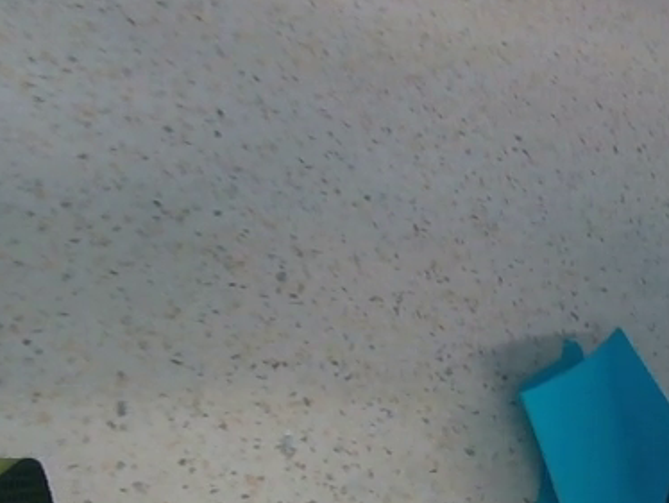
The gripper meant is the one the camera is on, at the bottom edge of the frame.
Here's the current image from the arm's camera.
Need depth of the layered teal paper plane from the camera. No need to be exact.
31 cm
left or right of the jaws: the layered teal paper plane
right
